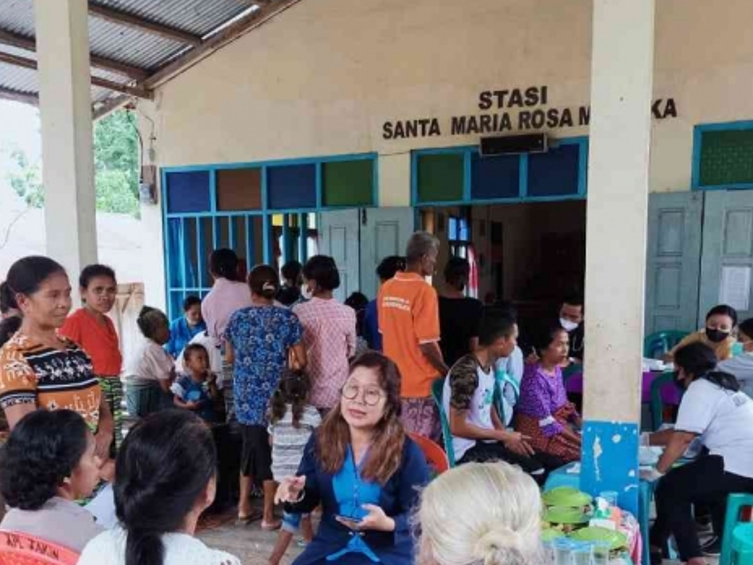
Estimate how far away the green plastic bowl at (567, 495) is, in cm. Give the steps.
Opposite edges: (542, 498), (592, 498)
Real size ~ 18.4 cm
Apparent size = 592 - 542 = 50 px
Focal length ~ 870 px
Distance = focal length * real size / apparent size = 870 * 18.4 / 50 = 320.2 cm
